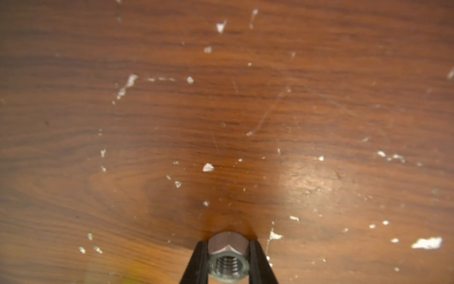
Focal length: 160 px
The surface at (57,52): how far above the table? approx. 0 millimetres
